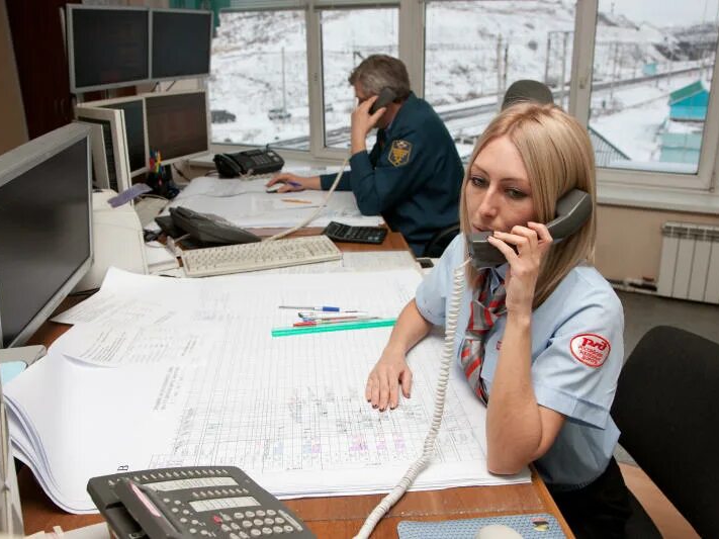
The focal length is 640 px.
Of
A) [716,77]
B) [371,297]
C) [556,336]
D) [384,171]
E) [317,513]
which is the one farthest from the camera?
[716,77]

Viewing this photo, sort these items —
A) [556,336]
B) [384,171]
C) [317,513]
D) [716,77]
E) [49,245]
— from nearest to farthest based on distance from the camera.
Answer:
[317,513]
[556,336]
[49,245]
[384,171]
[716,77]

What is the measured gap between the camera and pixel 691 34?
3.13m

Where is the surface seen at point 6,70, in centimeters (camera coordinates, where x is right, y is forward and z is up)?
(-181, 324, 102)

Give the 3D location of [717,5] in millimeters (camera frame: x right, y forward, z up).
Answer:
(1666, 3030, 1229)

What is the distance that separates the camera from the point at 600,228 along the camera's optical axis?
3311mm

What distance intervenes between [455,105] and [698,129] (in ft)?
4.13

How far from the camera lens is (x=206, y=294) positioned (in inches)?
57.2

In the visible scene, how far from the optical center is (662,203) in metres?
3.15

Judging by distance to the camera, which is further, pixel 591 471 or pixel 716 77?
pixel 716 77

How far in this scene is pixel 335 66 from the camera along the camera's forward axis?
12.7ft

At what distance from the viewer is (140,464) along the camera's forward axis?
0.86 meters

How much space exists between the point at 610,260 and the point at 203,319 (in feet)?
8.50

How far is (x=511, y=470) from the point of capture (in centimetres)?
87

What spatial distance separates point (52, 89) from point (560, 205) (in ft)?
10.0

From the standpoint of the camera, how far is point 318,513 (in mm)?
806

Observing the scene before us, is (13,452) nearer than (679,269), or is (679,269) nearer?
(13,452)

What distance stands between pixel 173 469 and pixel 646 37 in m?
3.30

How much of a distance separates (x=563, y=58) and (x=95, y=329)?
2948 millimetres

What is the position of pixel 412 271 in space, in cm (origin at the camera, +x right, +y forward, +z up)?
(13, 161, -1)

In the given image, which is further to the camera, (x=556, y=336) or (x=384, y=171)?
(x=384, y=171)

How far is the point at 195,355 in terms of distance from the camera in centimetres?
116

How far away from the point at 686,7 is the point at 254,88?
2460 mm
